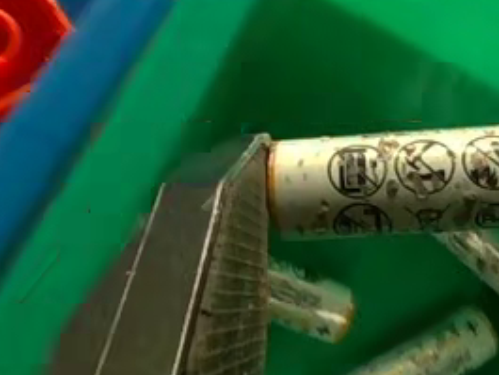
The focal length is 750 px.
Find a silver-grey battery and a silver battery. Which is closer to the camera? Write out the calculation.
Silver-grey battery: pixel (498, 260), depth ≈ 18.3 cm
Silver battery: pixel (477, 178), depth ≈ 9.9 cm
Compare the depths: 9.9 < 18.3
Closer: silver battery
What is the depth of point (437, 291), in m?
0.190
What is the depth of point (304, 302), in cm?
17.2
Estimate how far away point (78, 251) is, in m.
0.099
